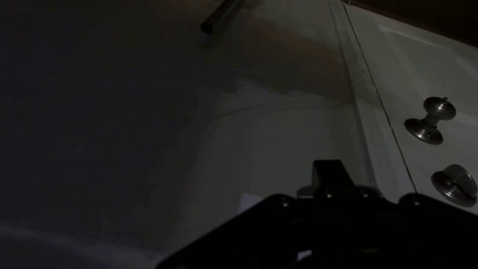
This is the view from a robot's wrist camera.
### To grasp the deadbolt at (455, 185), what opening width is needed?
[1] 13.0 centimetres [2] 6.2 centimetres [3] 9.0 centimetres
[2] 6.2 centimetres

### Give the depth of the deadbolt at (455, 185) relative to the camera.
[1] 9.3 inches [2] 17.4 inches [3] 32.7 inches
[2] 17.4 inches

